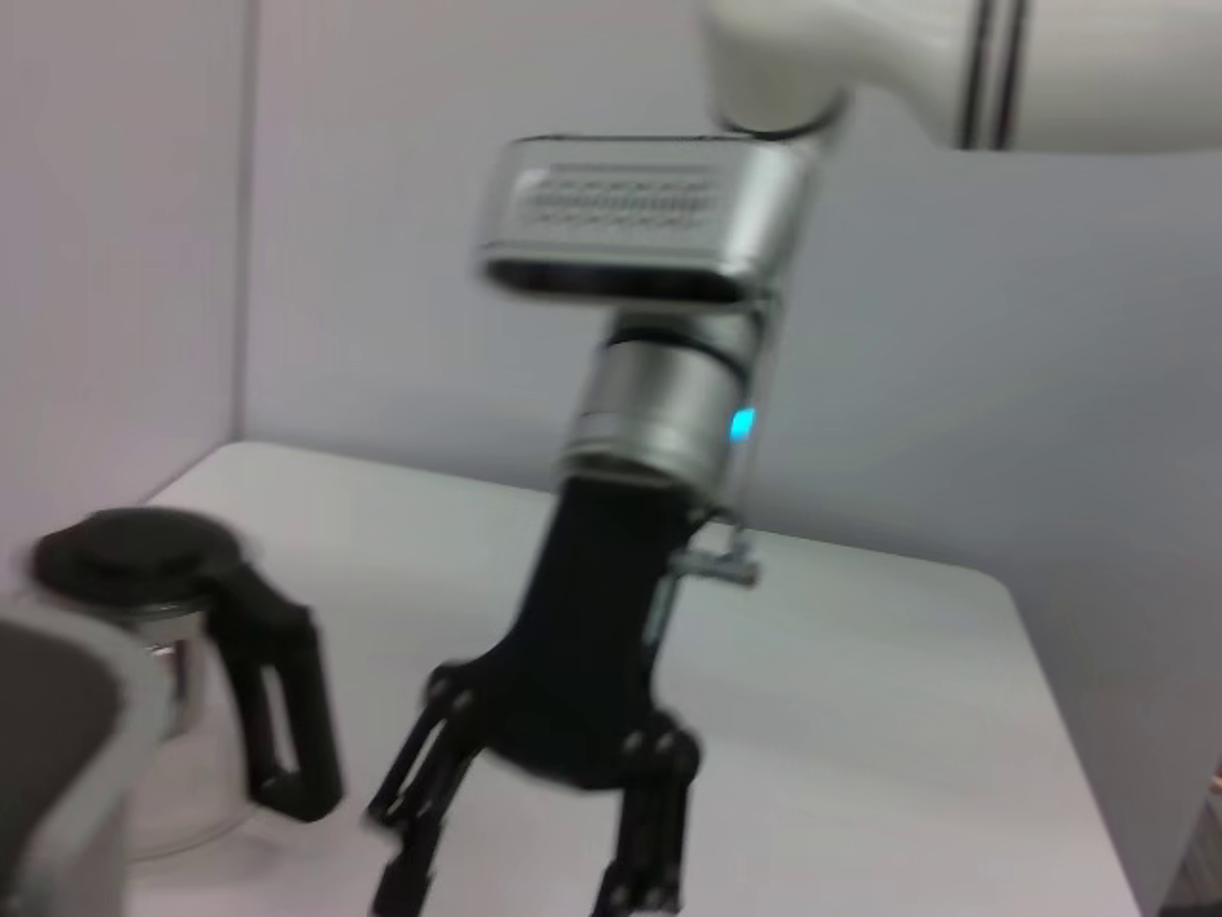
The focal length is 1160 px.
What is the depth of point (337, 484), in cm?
83.6
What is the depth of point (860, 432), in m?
0.841
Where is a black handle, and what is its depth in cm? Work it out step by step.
Pixel: (260, 631)
Endpoints: (246, 565), (308, 819)
Span in the image = sqrt((308 - 246)**2 + (819 - 565)**2) = 261 px
Physical span ~ 10.8 cm
Depth = focal length * physical span / span in the image = 1160 * 10.8 / 261 = 48.0 cm
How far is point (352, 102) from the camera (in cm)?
77.8
